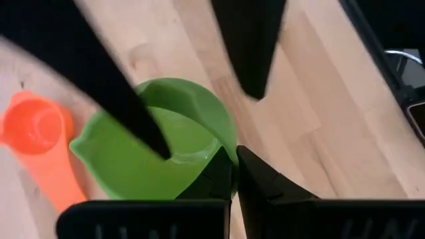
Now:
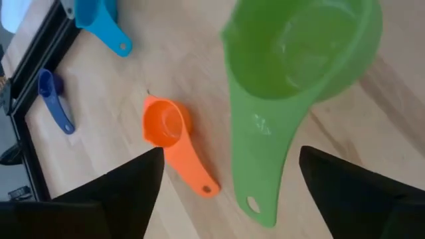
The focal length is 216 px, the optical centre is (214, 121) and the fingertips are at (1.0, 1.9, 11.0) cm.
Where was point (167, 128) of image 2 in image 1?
[39, 132]
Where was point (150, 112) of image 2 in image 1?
[18, 109]
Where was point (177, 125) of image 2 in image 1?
[54, 131]
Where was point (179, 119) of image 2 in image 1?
[59, 125]
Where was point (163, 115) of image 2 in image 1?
[36, 116]
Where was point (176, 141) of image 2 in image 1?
[48, 150]
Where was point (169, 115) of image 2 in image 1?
[45, 117]
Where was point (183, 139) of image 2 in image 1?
[58, 150]
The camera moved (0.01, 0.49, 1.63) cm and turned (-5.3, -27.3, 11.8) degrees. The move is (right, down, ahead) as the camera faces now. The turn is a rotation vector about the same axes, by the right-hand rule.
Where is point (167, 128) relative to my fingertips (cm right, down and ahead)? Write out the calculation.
Match in image 1: (39, 132)
Lens distortion: small
With the camera's turn undone = (39, 132) rotated by (5.3, 27.3, -11.8) degrees = (172, 130)
Shift in x = 172 - 167 = 5 px, too small to triangulate
Estimated depth ≈ 27.1 cm
Right of the camera = (x - centre x) · depth / focal length = (167 - 214) · 27.1 / 216 = -5.9 cm
Down from the camera = (y - centre y) · depth / focal length = (128 - 121) · 27.1 / 216 = 0.9 cm
From the fingertips = (right, down, depth) - fingertips = (-5.9, 0.9, 27.1) - (1.0, 1.9, 11.0) = (-6.9, -1.0, 16.1) cm
Would the fingertips close on that exact spot? no
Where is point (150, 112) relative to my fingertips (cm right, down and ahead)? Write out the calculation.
Match in image 1: (18, 109)
Lens distortion: small
With the camera's turn undone = (18, 109) rotated by (5.3, 27.3, -11.8) degrees = (155, 116)
Shift in x = 155 - 150 = 5 px, too small to triangulate
Estimated depth ≈ 26.1 cm
Right of the camera = (x - centre x) · depth / focal length = (150 - 214) · 26.1 / 216 = -7.7 cm
Down from the camera = (y - centre y) · depth / focal length = (112 - 121) · 26.1 / 216 = -1.1 cm
From the fingertips = (right, down, depth) - fingertips = (-7.7, -1.1, 26.1) - (1.0, 1.9, 11.0) = (-8.7, -3.0, 15.1) cm
Would the fingertips close on that exact spot? no
